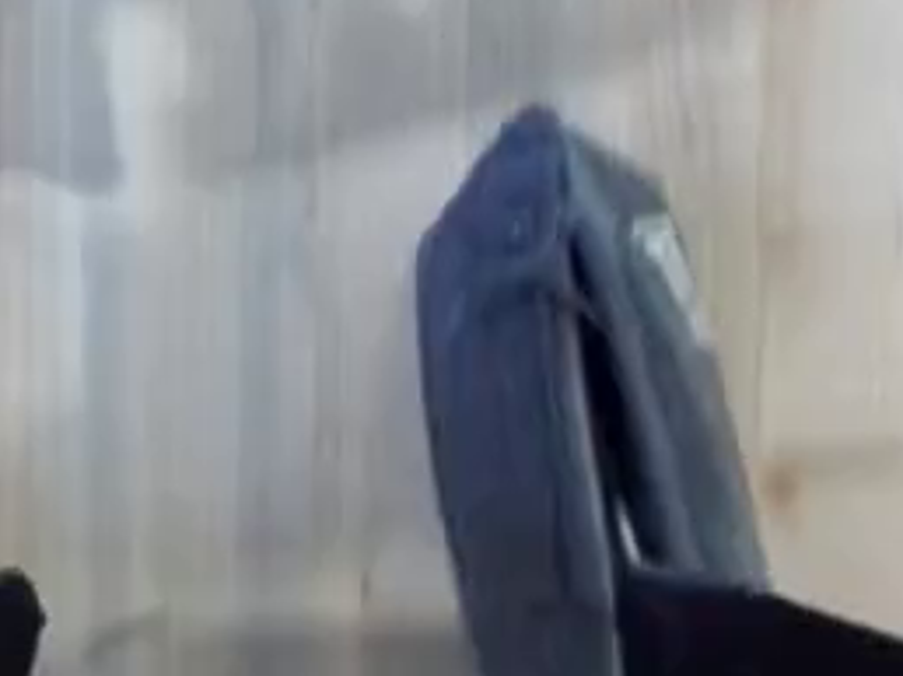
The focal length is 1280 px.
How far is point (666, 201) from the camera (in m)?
0.39
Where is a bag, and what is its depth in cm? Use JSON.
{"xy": [565, 499], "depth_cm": 30.4}
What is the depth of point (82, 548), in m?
0.39
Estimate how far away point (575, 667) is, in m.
0.31
